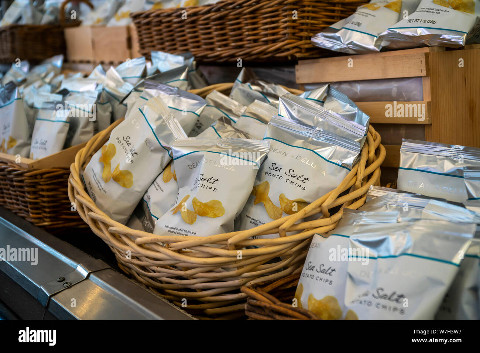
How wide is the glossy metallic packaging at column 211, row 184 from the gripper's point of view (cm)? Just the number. 11.8
